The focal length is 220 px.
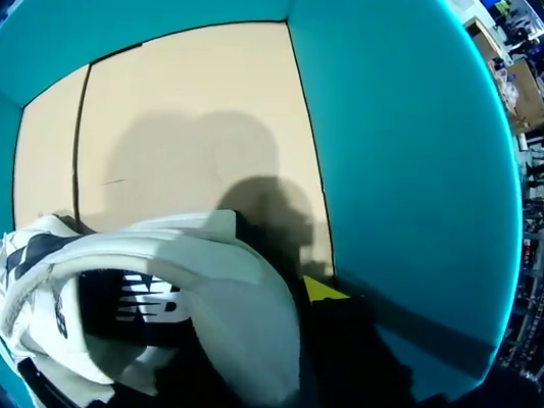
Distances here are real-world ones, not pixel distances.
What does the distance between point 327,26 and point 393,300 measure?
0.158 meters

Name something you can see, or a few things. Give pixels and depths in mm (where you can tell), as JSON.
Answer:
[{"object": "teal wall", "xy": [401, 169], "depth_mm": 73}, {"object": "white shoe", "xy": [205, 292]}]

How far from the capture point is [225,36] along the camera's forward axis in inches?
5.89

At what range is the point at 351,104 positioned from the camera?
9.8 centimetres

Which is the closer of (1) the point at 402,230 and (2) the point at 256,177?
(1) the point at 402,230

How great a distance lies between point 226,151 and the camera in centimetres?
15.0

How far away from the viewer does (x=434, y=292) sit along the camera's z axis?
0.059 m

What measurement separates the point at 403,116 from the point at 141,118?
17.5cm

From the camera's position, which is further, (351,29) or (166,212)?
(166,212)

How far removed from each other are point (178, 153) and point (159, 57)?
9.9 cm

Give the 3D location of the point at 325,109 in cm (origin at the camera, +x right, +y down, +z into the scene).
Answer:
(3.4, -6.2, 12.9)

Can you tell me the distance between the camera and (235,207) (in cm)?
15.1

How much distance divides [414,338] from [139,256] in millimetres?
121

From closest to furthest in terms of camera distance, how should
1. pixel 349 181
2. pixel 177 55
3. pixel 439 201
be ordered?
pixel 439 201, pixel 349 181, pixel 177 55

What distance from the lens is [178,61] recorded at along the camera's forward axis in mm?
144

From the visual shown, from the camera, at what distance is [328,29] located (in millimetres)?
95

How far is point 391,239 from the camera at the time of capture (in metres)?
0.086

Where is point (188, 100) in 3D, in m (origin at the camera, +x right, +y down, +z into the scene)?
(-0.066, -0.080, 0.146)
